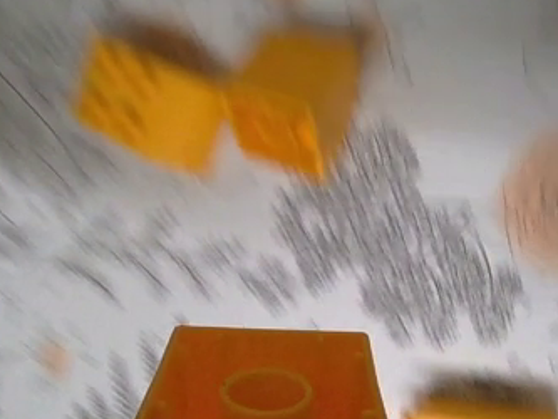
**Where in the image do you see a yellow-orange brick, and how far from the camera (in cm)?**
column 260, row 401, 9 cm

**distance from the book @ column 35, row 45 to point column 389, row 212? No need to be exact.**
I can't find the book in this picture.

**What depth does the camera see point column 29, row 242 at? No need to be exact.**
The range from the camera to point column 29, row 242 is 28 cm.

